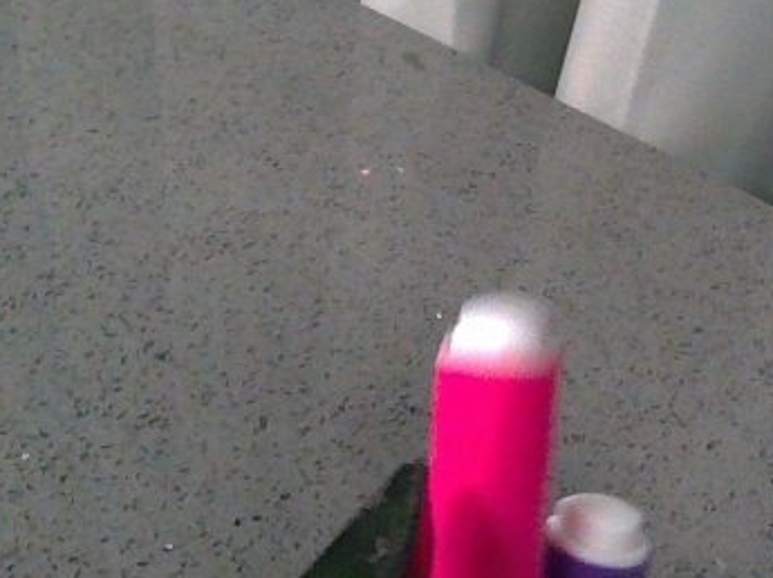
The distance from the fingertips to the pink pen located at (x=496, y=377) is 2 cm.
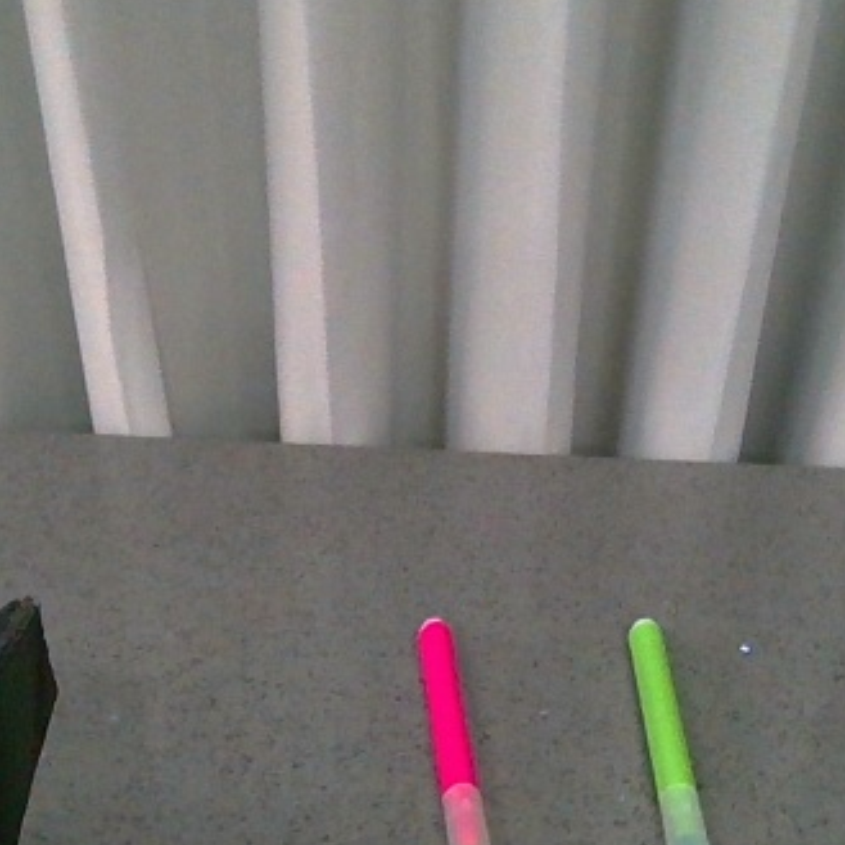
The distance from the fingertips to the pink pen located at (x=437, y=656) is 38 cm.
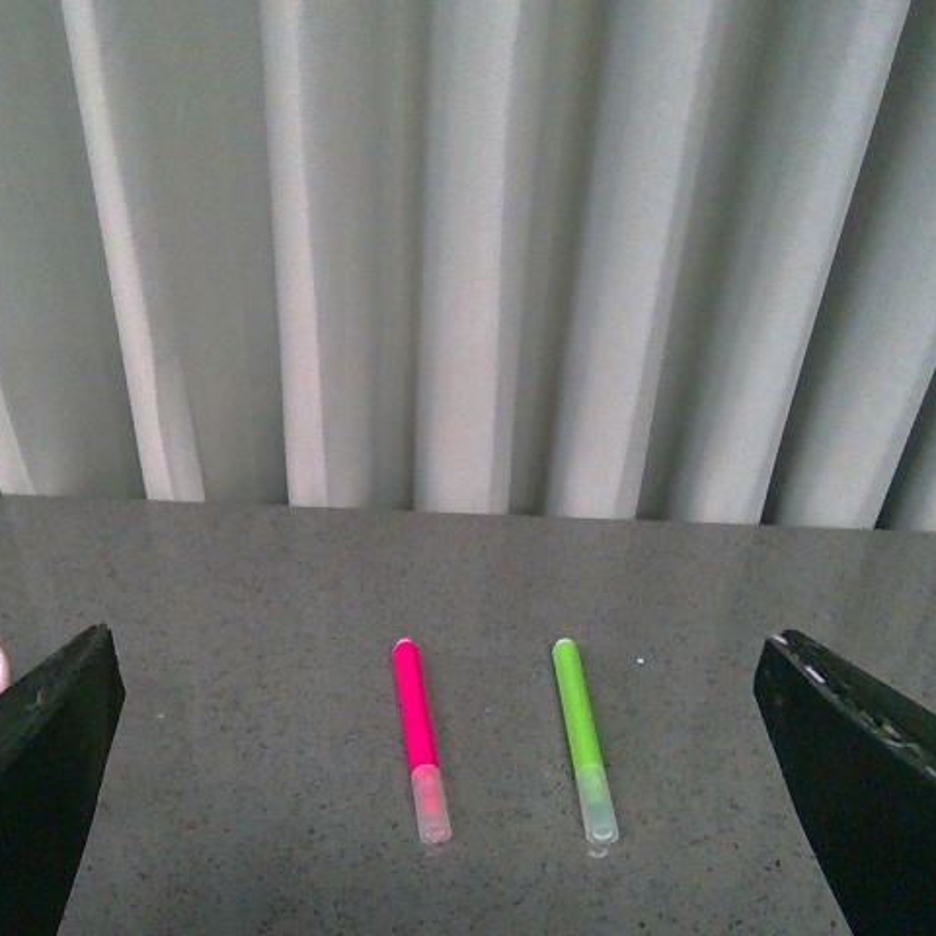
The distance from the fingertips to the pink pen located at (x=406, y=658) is 38 cm.
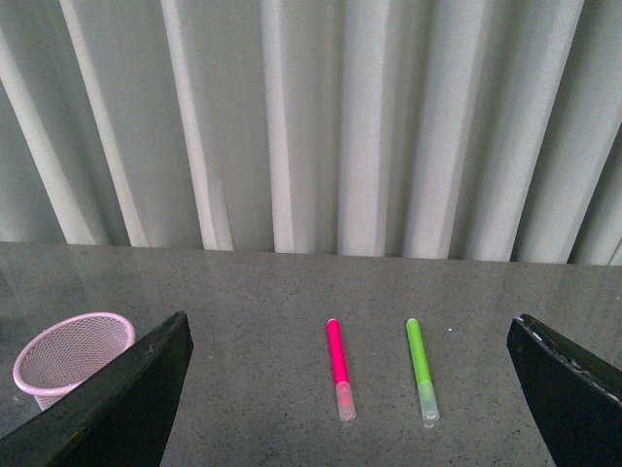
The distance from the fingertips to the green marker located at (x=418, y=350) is 37 cm.
